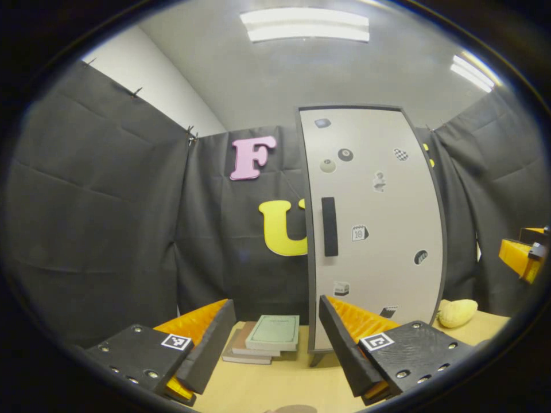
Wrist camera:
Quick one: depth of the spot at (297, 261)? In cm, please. The depth is 83.8cm.
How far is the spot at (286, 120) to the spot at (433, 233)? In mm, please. Roughly 2706mm.
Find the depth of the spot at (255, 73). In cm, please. It's roughly 163.8cm from the lens.
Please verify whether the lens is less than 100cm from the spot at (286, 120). No.
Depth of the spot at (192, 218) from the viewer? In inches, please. 38.4in from the camera.
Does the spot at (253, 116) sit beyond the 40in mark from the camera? Yes.
